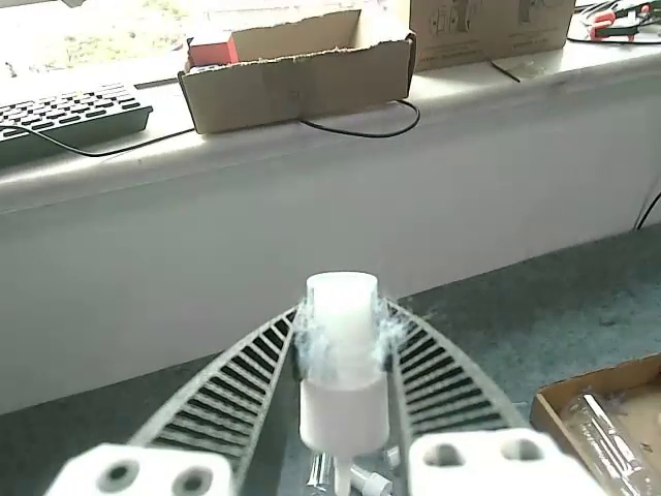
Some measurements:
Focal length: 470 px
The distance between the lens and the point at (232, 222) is 47.1 centimetres.
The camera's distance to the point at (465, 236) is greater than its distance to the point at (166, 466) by 51.5 centimetres.
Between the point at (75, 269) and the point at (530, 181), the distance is 51.1 centimetres.
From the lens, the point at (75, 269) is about 44.2 centimetres away.
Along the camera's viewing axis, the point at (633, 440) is 43.4 centimetres out.
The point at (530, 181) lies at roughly 57.1 centimetres from the camera.
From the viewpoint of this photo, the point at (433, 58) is 47.9 centimetres away.
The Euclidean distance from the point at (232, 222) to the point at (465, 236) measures 29.3 centimetres.
